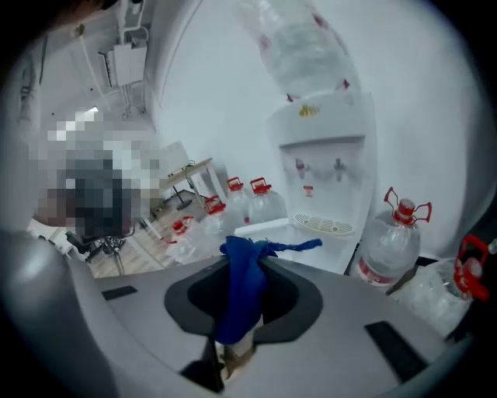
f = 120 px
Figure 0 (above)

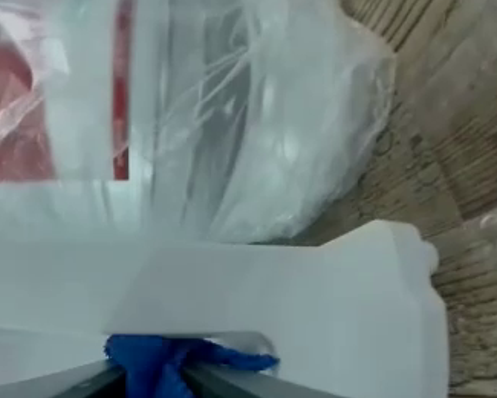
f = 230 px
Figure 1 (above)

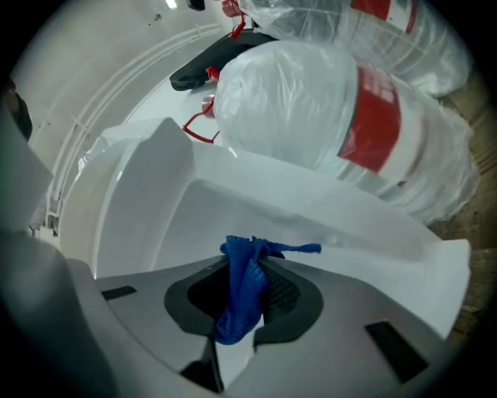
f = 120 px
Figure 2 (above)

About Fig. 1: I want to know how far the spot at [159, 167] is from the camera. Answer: 4.7in
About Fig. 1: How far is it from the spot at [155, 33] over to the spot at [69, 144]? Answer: 2.7in
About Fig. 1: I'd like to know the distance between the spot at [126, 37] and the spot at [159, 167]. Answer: 2.6in
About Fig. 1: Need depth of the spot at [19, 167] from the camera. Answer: 3.2in
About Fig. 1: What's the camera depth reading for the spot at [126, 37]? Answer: 3.5in
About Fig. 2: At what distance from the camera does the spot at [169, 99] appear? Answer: 31.3in
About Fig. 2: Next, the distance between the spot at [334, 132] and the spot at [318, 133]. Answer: 0.6in
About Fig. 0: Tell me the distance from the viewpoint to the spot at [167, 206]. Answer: 109.8in
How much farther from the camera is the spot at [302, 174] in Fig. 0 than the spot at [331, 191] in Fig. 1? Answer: 8.2in
